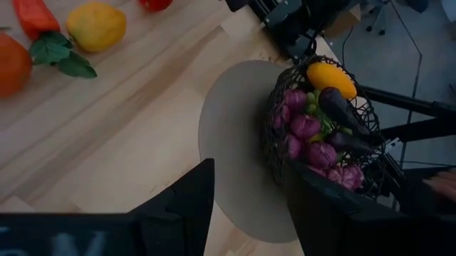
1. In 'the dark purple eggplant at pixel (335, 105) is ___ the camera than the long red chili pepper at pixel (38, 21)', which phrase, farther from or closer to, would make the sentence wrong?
Closer to.
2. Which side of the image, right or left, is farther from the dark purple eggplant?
Left.
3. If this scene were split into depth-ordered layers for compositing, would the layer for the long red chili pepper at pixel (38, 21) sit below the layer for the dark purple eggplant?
No.
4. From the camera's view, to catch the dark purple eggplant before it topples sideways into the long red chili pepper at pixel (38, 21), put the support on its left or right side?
Left.
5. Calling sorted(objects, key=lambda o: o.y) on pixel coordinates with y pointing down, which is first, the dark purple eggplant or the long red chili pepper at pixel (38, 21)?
The long red chili pepper.
